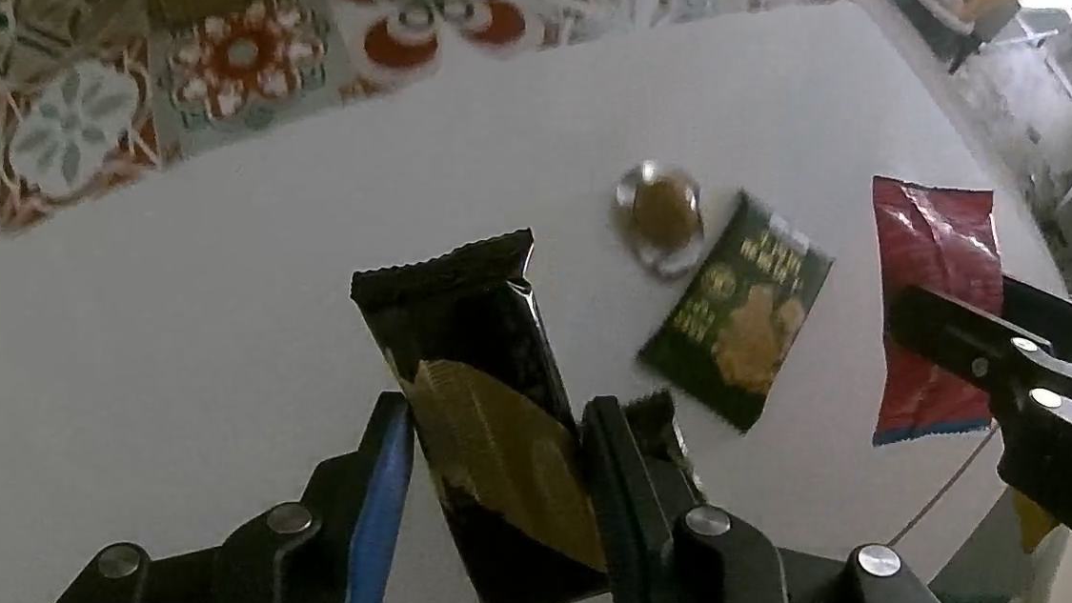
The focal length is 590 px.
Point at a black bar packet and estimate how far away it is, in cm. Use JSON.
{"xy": [454, 323], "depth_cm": 11.9}
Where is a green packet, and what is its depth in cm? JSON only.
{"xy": [723, 345], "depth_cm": 19.5}
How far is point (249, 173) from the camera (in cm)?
21.1
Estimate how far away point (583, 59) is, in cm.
25.2
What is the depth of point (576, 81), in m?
0.25
